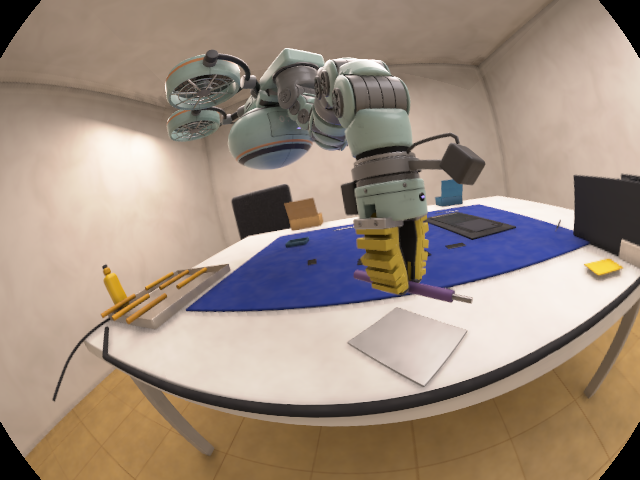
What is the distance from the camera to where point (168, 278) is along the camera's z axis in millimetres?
808

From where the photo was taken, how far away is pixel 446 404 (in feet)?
0.579

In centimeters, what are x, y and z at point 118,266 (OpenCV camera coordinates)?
(-186.3, 24.5, 143.9)

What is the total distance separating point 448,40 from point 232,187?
3.623m

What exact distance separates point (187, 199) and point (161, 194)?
46.9 cm

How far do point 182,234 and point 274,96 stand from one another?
2.417 meters

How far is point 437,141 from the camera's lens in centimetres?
250.3

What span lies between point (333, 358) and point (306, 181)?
281.9cm

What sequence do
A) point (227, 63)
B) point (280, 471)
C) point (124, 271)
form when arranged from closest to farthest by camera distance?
point (227, 63) < point (280, 471) < point (124, 271)

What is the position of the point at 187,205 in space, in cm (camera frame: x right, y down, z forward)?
(-175.3, -45.7, 255.0)

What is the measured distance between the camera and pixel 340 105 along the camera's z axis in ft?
0.582

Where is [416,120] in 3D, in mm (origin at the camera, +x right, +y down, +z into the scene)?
(1293, -1602, 2479)

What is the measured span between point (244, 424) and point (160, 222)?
2.221 meters

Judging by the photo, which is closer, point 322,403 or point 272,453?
point 322,403

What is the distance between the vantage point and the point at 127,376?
1.043 m

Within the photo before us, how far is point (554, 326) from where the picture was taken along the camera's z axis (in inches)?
6.79

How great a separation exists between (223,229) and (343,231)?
2.785m

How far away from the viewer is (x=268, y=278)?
24.93 inches

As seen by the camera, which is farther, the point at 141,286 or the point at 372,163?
the point at 141,286

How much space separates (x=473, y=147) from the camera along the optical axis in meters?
2.418

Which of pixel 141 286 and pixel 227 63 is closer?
pixel 227 63

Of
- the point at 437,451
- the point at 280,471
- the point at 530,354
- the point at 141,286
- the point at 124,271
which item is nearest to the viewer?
the point at 530,354

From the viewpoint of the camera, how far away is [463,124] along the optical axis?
92.90 inches
